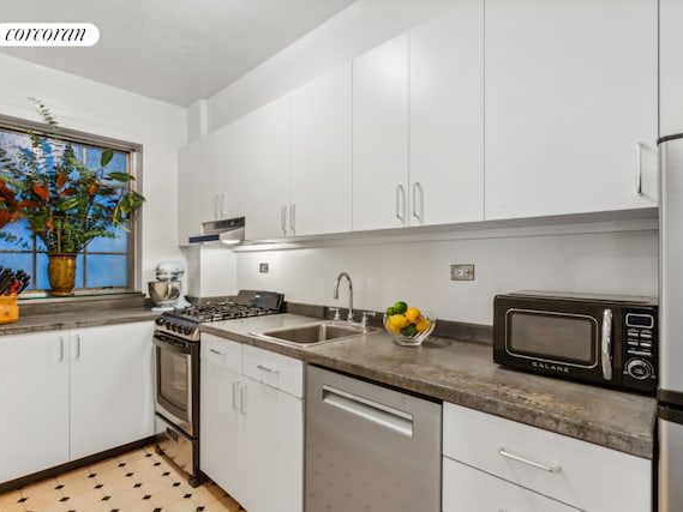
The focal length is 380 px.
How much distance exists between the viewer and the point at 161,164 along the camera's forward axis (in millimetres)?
3258

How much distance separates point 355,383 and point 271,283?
1572 millimetres

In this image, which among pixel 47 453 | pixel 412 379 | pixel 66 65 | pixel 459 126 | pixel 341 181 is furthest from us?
pixel 66 65

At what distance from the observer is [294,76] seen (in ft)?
8.30

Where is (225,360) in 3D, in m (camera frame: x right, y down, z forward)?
(-0.61, 0.55, 2.02)

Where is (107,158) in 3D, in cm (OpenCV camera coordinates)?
(-171, -71, 286)

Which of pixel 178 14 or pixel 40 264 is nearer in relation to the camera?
pixel 178 14

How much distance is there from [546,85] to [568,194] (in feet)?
1.16

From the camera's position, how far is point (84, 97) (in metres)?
2.89

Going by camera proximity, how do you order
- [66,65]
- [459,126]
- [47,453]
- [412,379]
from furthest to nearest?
[66,65], [47,453], [459,126], [412,379]

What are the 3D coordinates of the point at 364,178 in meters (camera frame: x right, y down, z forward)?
(0.11, -0.35, 1.73)

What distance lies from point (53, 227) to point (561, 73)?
3.04 m

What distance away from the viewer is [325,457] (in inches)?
58.2

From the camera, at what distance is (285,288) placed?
8.87 feet

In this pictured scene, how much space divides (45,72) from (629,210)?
11.5 feet

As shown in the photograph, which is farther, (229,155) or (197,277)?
(197,277)

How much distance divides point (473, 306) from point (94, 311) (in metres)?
2.67

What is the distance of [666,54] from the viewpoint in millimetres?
968

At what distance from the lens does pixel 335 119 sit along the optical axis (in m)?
1.87

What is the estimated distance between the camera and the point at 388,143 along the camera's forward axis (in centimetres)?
164

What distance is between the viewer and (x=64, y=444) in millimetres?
2332

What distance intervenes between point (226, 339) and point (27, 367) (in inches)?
46.7

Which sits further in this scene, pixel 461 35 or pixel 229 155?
pixel 229 155
